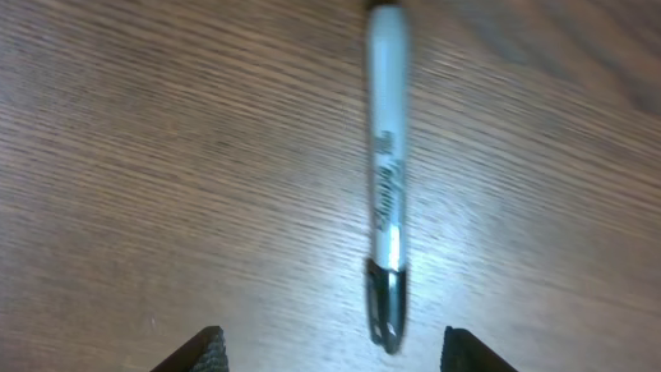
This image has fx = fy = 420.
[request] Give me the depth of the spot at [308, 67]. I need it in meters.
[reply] Approximately 0.125 meters.
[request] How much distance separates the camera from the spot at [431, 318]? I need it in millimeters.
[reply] Approximately 177 millimeters.
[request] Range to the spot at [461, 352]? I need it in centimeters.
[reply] I'd estimate 8.1 centimeters.
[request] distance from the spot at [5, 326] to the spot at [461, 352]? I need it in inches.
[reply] approx 7.7 inches
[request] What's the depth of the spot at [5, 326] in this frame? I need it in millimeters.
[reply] 178 millimeters, roughly.
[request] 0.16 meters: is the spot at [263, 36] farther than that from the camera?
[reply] no
